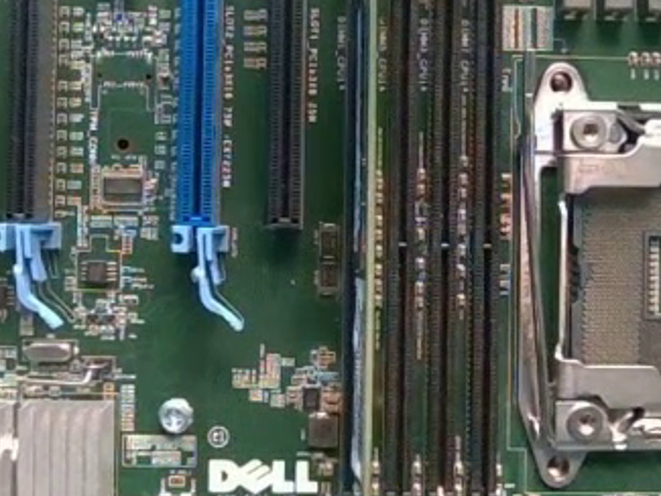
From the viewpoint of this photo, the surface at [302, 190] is 7.6 inches away.
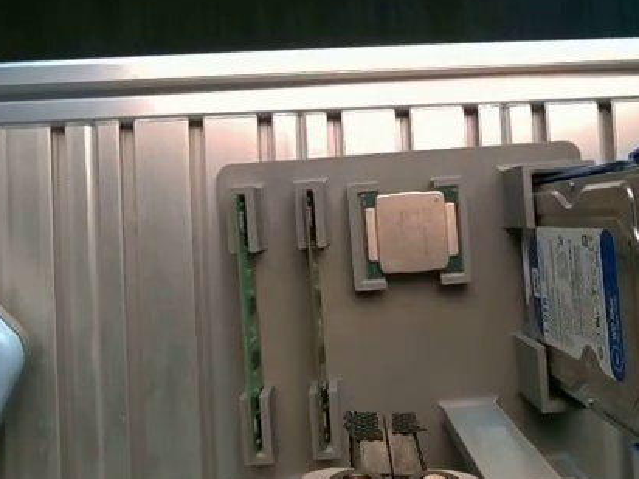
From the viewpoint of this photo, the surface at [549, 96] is 13.7 inches away.
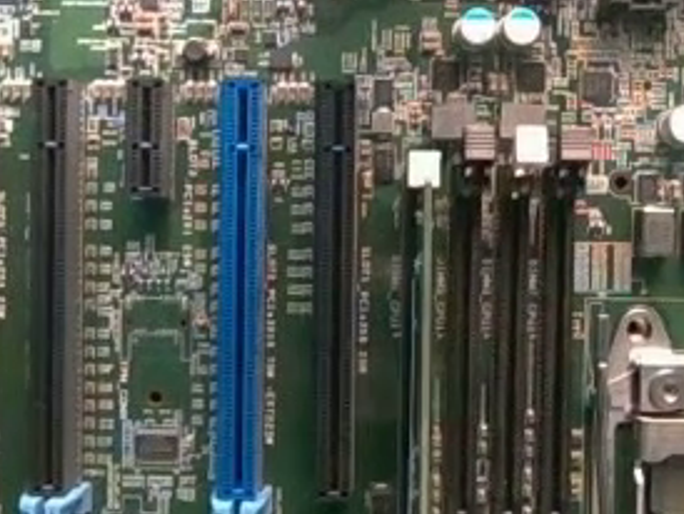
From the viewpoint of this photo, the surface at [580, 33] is 8.6 inches away.
